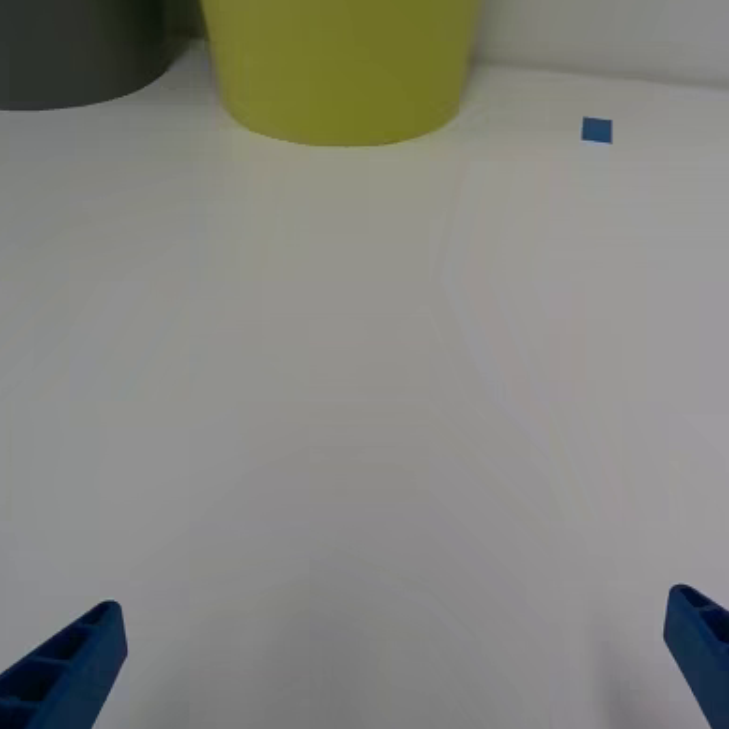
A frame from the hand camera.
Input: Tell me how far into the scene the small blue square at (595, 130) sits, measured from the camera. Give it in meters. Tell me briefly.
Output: 0.474 metres from the camera.
